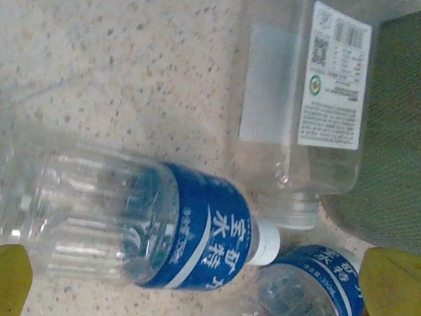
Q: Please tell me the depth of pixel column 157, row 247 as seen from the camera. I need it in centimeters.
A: Roughly 15.6 cm.
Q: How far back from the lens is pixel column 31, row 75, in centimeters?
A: Roughly 16.0 cm.
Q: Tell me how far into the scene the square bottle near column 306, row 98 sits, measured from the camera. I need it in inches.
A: Roughly 7.9 in.
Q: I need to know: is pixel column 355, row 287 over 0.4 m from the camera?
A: No.
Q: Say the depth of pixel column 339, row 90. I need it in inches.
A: Roughly 8.7 in.
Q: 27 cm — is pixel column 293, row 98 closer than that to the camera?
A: Yes.
